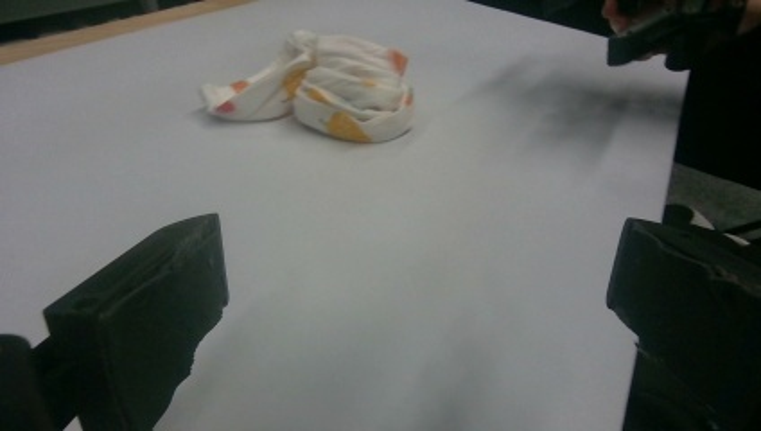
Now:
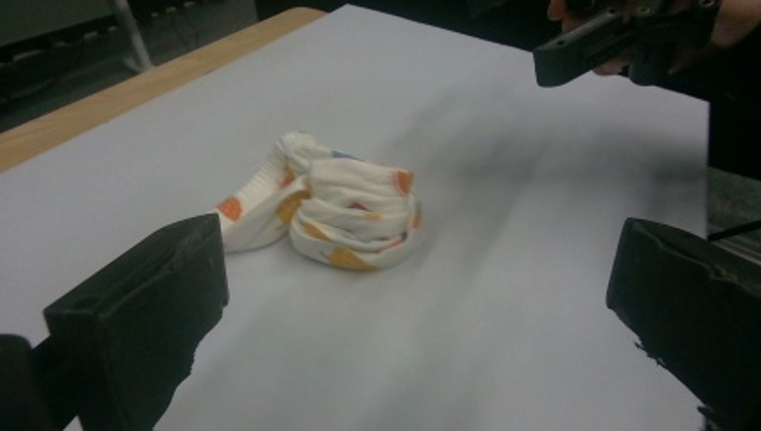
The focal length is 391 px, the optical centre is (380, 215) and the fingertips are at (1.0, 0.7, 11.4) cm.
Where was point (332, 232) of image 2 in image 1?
[332, 98]
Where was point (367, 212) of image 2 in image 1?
[363, 79]
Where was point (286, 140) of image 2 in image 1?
[296, 35]
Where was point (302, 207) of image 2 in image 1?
[306, 77]
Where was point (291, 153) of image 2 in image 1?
[300, 45]
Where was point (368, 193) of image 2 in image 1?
[366, 63]
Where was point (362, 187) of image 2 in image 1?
[360, 58]
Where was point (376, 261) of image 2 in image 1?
[369, 127]
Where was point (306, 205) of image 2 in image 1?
[309, 74]
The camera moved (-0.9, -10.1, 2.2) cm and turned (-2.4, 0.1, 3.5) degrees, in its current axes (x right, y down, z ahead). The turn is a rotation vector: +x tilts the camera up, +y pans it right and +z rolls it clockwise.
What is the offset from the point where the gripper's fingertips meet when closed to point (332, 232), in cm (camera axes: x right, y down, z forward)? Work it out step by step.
In image 1: (332, 98)
Lens distortion: small
With the camera's turn undone = (332, 98) rotated by (2.4, -0.1, -3.5) degrees = (323, 83)
Disparity in y = 83 − 232 = -149 px
Pixels from centre = 83 − 215 = -132 px
Depth = (focal length × move down − pixels from centre × move ahead) / disparity = (391 × (-10.1) − (-132) × 2.2) / (-149) = (-3949.1 − (-290.4)) / (-149) = -3658.7 / (-149) = 24.6 cm
Right of the camera = (x − centre x) × depth / focal length = (332 − 380) × 24.6 / 391 = -3.0 cm
Down from the camera = (y − centre y) × depth / focal length = (232 − 215) × 24.6 / 391 = 1.1 cm
Offset = (right, down, depth) − fingertips = (-3.0, 1.1, 24.6) − (1.0, 0.7, 11.4) = (-4.0, 0.4, 13.2) cm
Between the fingers? no
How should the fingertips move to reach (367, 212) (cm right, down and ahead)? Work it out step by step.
In image 1: (363, 79)
Lens distortion: small
With the camera's turn undone = (363, 79) rotated by (2.4, -0.1, -3.5) degrees = (353, 62)
Disparity in y = 62 − 212 = -150 px
Pixels from centre = 62 − 215 = -153 px
Depth = (focal length × move down − pixels from centre × move ahead) / disparity = (391 × (-10.1) − (-153) × 2.2) / (-150) = (-3949.1 − (-336.6)) / (-150) = -3612.5 / (-150) = 24.1 cm
Right of the camera = (x − centre x) × depth / focal length = (367 − 380) × 24.1 / 391 = -0.8 cm
Down from the camera = (y − centre y) × depth / focal length = (212 − 215) × 24.1 / 391 = -0.2 cm
Offset = (right, down, depth) − fingertips = (-0.8, -0.2, 24.1) − (1.0, 0.7, 11.4) = (-1.8, -0.9, 12.7) cm
Between the fingers? no
